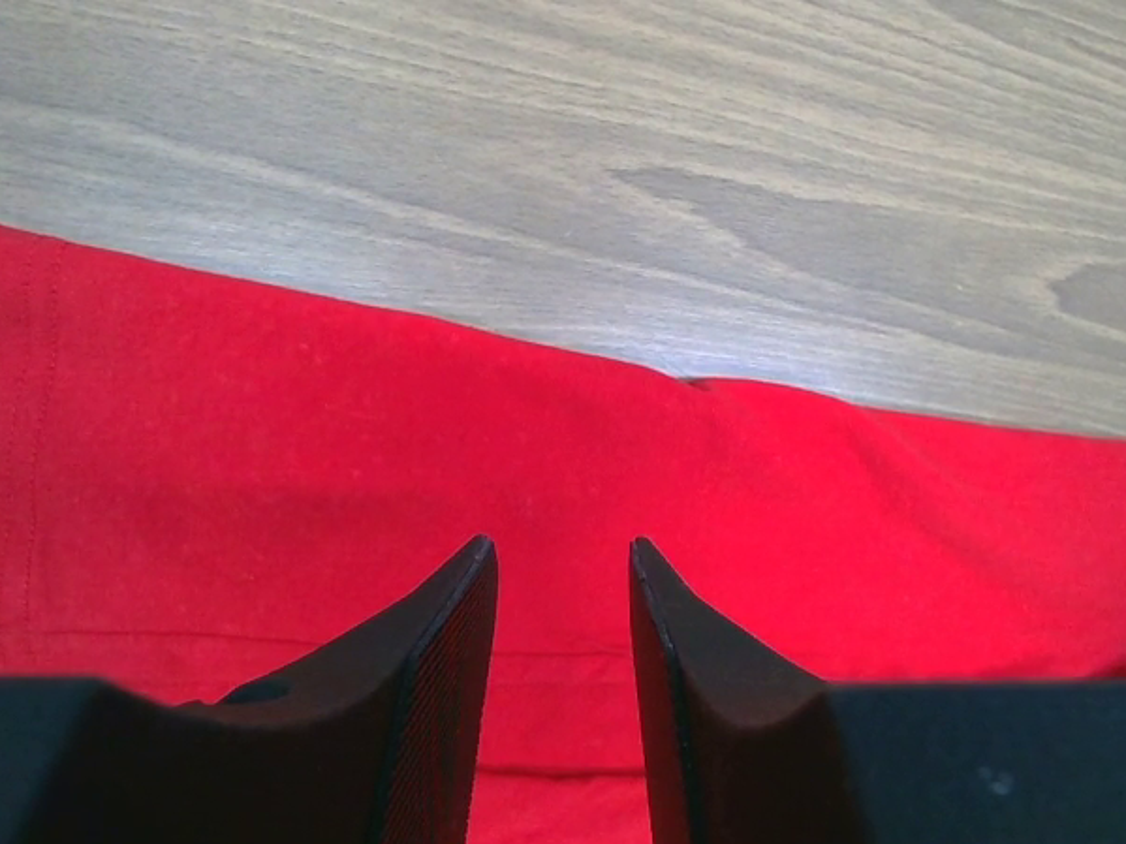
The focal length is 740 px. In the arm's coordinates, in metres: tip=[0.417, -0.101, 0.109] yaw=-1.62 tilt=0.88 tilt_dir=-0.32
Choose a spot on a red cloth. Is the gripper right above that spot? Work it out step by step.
Red cloth: at (232, 465)
Where the gripper would land: (485, 510)
Gap right in the picture ≈ -0.072 m
Gap up in the picture ≈ 0.015 m
Picture right, in the arm's axes = (cos(yaw), sin(yaw)) = (cos(-1.62), sin(-1.62)) = (-0.049, -0.999)
Picture up, in the arm's axes = (-sin(yaw), cos(yaw)) = (0.999, -0.049)
Move = gap right × picture right + gap up × picture up = -0.072 × (-0.049, -0.999) + 0.015 × (0.999, -0.049) = (0.019, 0.071) m
Target = tip + move = (0.417, -0.101) + (0.019, 0.071) = (0.436, -0.030) m
Distance to move = √(0.019² + 0.071²) = 0.073 m
Lined up (within 0.02 m)? 0.073 ≥ 0.02, so no
